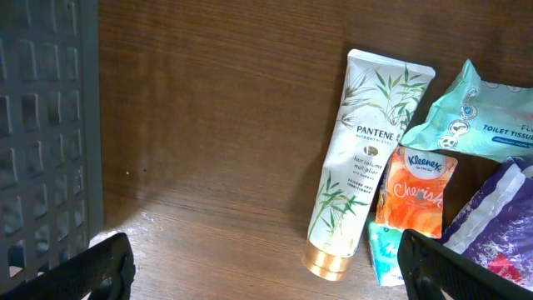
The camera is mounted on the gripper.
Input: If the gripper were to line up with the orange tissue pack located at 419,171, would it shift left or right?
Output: Right
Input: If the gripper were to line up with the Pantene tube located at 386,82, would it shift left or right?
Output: Right
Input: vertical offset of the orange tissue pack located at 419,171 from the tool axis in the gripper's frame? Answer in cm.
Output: 5.0 centimeters down
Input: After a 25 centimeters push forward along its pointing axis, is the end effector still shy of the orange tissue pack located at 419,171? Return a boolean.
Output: False
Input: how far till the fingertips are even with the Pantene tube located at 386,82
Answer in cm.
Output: About 16.6 centimeters
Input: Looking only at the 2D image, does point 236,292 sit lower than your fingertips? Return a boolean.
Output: True
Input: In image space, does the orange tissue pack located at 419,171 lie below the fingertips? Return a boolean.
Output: False
